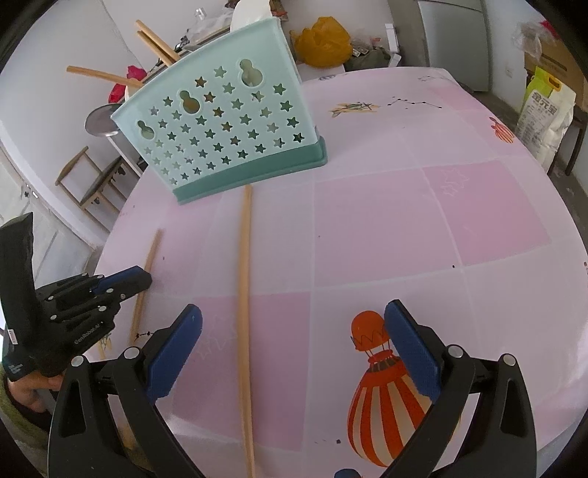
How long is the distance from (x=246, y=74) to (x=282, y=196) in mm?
111

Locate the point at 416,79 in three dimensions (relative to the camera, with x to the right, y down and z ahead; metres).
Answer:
(0.224, -0.291, 0.279)

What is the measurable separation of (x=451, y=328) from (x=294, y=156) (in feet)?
0.609

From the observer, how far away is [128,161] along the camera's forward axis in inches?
45.28

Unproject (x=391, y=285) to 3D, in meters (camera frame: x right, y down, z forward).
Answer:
(0.059, 0.025, 0.122)

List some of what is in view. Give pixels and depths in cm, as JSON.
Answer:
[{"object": "mint star-punched utensil basket", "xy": [220, 125], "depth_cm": 17.4}]

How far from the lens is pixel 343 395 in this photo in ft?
0.314

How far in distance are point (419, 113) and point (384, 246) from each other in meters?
0.204

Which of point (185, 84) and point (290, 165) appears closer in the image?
point (185, 84)

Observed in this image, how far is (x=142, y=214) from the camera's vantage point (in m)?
0.287

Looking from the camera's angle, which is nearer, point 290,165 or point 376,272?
point 376,272

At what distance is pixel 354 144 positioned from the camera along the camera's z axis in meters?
0.210

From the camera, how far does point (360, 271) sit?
0.441 feet

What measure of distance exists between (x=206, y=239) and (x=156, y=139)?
116mm

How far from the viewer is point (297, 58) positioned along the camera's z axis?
49.66 inches

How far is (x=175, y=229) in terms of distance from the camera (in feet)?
0.748

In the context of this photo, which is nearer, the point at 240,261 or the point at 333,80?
the point at 240,261

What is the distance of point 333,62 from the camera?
3.896 ft
